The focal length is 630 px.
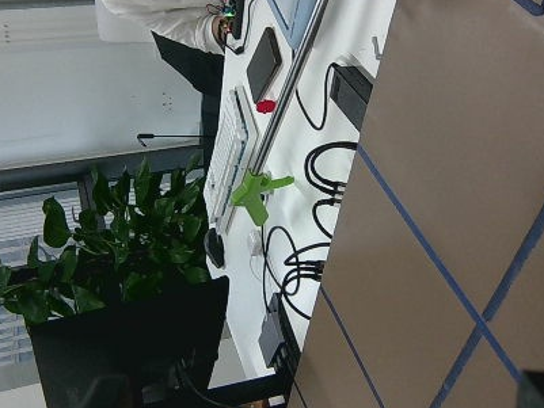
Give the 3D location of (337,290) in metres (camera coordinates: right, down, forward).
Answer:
(0.081, 0.108, 0.797)

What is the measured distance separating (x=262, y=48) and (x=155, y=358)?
0.574 meters

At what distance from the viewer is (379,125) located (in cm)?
62.8

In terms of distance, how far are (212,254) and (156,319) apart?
0.613 meters

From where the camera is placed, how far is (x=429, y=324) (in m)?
0.608

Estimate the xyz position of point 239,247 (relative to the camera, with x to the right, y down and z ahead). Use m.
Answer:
(-0.074, 0.099, 1.456)

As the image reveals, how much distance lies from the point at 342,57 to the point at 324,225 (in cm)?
23.6

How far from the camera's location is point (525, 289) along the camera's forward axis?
473mm

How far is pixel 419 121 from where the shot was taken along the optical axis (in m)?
0.560

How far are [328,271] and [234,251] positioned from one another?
2.315ft

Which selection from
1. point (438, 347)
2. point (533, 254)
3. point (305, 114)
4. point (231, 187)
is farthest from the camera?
point (231, 187)

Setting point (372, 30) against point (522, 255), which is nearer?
point (522, 255)

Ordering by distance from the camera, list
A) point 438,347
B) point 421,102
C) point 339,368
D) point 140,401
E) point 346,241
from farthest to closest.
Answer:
point 140,401
point 339,368
point 346,241
point 438,347
point 421,102

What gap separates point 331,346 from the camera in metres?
0.848

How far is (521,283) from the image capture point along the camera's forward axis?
0.475m

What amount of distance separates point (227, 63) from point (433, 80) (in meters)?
0.857

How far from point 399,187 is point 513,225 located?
15.5cm

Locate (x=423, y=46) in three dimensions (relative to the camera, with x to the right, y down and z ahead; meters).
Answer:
(0.131, -0.135, 0.535)

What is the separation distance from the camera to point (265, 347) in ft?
4.295

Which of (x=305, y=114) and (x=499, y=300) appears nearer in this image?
(x=499, y=300)

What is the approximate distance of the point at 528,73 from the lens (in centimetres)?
42.9

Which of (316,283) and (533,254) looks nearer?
(533,254)

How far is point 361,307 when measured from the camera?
742mm
